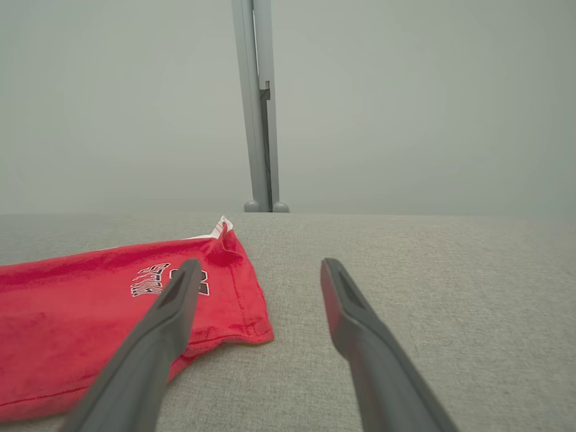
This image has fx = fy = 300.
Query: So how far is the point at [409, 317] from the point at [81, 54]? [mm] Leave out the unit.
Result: 806
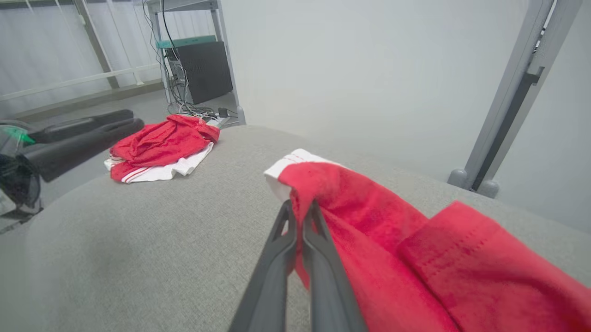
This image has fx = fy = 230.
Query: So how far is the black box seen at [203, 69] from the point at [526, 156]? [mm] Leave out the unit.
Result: 2045
